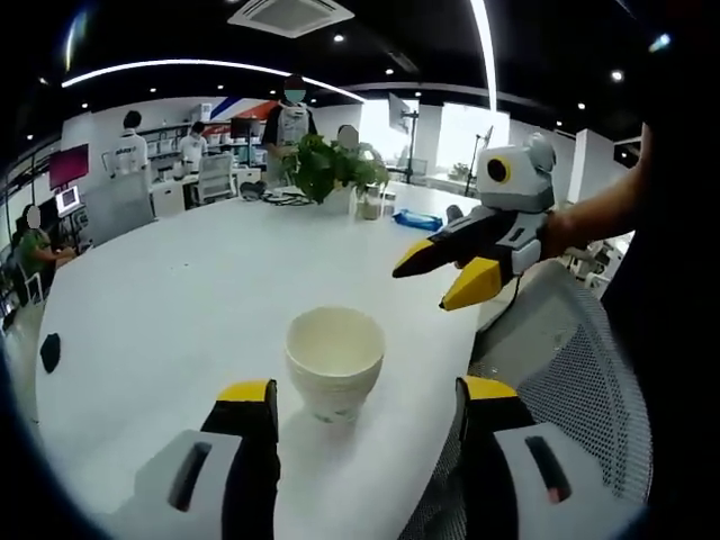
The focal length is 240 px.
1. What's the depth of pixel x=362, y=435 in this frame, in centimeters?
Its depth is about 20.0 centimeters.
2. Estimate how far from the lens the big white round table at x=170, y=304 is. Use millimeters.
Roughly 326 millimeters from the viewpoint.
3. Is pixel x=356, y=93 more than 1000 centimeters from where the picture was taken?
no
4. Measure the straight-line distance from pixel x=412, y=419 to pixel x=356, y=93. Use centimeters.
About 683.0 centimeters, straight-line.
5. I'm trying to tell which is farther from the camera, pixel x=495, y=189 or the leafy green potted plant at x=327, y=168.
My answer is the leafy green potted plant at x=327, y=168.
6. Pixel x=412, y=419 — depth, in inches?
It's roughly 8.7 inches from the lens.
